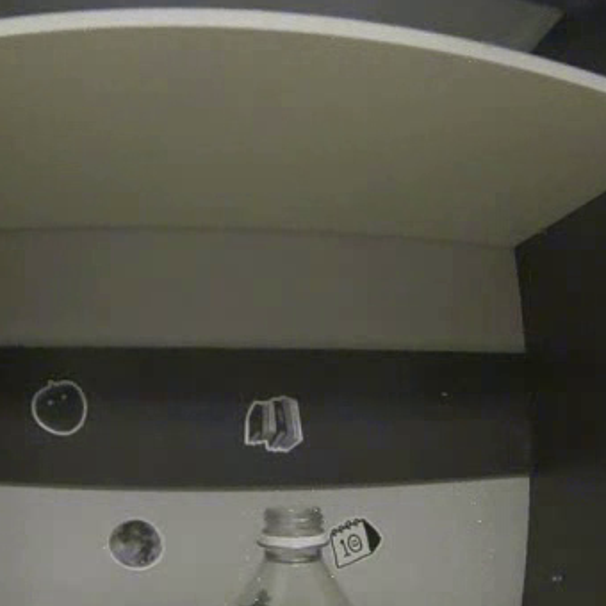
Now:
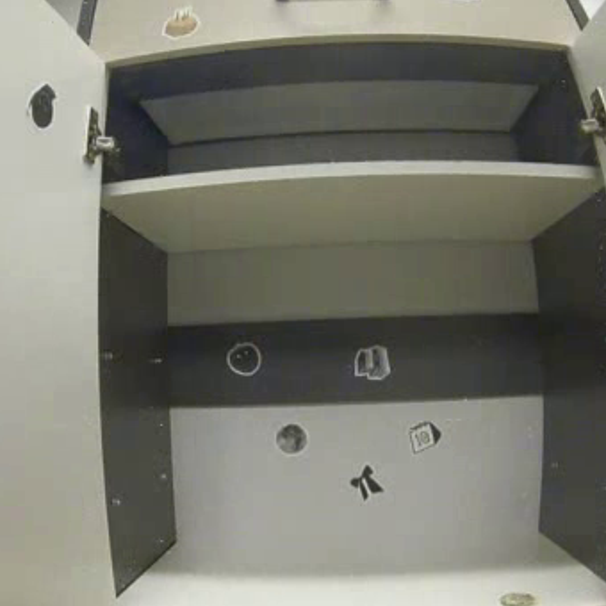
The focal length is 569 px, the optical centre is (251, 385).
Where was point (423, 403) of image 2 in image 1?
[350, 490]
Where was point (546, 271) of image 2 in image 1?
[541, 290]
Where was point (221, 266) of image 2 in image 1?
[41, 256]
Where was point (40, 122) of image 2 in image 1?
out of view
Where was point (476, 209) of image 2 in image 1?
[474, 168]
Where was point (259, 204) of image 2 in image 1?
[100, 107]
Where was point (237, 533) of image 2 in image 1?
out of view
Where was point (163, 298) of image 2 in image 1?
out of view
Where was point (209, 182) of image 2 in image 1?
[8, 37]
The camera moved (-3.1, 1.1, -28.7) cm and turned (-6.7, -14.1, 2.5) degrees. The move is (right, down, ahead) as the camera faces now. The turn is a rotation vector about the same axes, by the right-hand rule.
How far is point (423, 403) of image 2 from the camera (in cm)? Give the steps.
In image 1: (350, 490)
Lens distortion: too large to triangulate
Estimated depth ≈ 68.3 cm
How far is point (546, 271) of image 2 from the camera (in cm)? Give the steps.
In image 1: (541, 290)
Lens distortion: too large to triangulate
Estimated depth ≈ 62.0 cm
